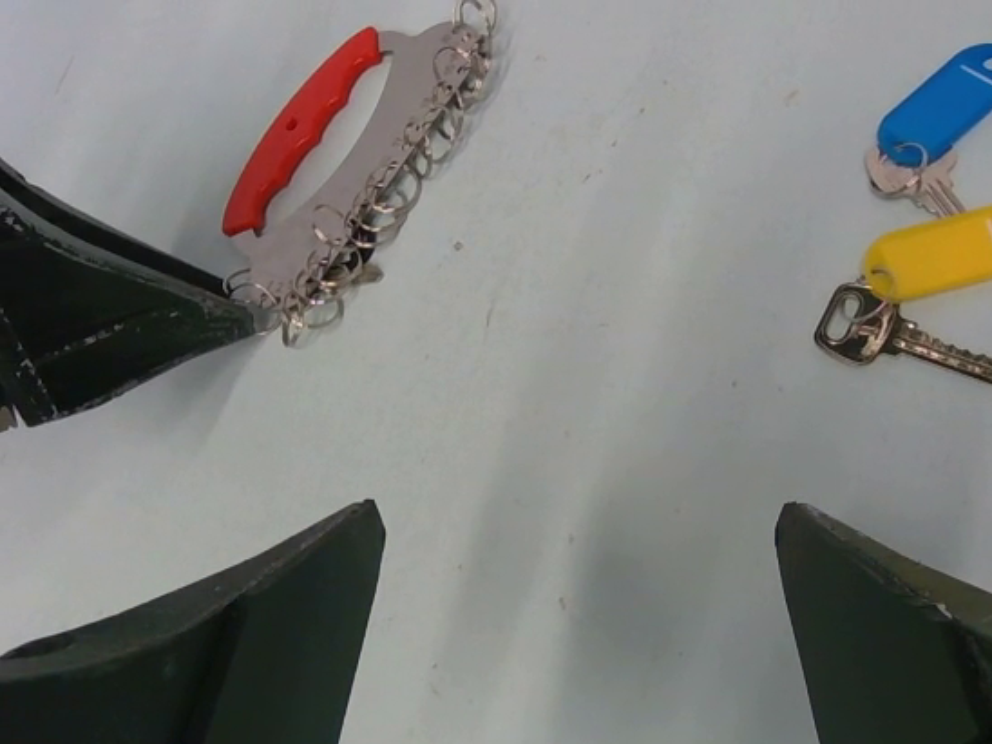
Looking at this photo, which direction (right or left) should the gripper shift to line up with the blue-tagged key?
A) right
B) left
A

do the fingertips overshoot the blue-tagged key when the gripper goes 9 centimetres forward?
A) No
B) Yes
A

